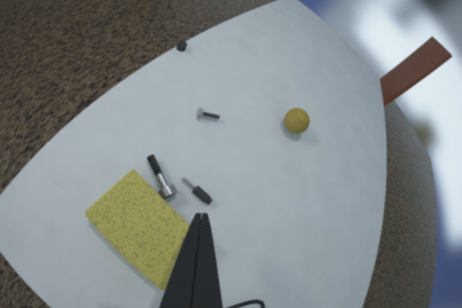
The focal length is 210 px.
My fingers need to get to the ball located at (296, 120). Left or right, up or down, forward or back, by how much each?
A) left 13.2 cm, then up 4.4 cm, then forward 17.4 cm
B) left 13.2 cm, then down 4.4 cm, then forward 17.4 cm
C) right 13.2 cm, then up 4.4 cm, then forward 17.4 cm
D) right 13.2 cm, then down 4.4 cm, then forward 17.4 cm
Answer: C
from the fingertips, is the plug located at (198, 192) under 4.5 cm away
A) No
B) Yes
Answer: A
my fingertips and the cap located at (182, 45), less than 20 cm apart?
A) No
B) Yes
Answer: A
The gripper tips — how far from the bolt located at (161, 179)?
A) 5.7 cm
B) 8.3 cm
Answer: B
